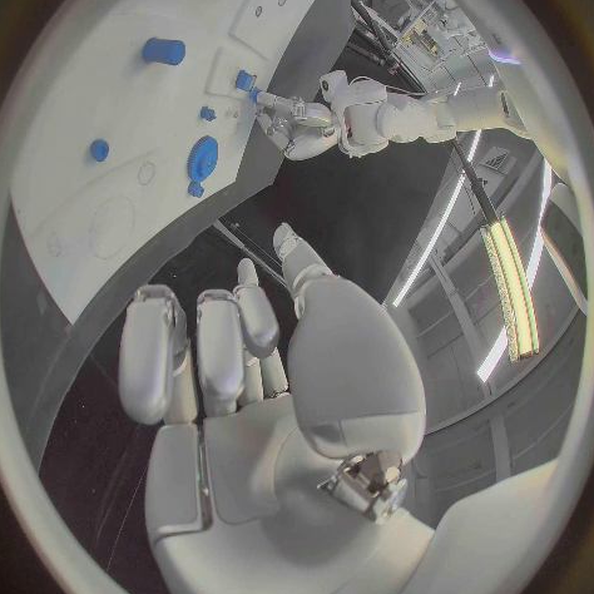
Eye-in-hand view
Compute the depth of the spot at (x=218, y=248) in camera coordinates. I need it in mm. 782 mm
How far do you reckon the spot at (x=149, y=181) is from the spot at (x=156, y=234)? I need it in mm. 89 mm
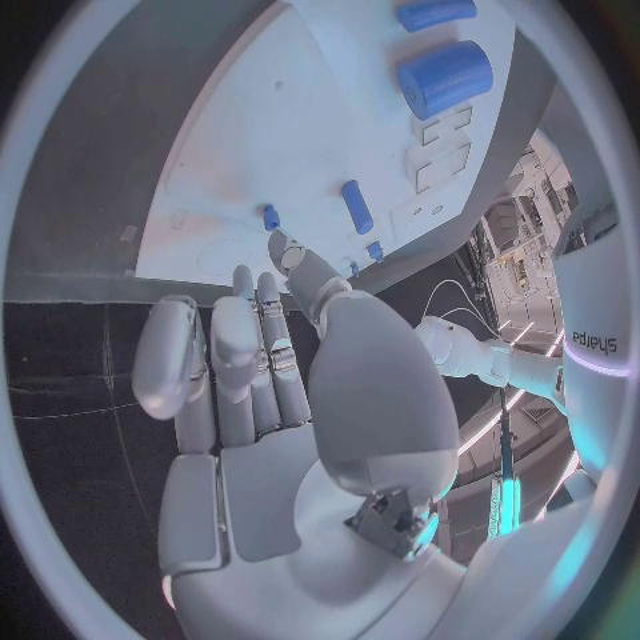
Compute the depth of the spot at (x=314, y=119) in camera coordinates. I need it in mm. 90 mm
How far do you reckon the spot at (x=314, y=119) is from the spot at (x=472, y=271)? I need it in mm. 896 mm
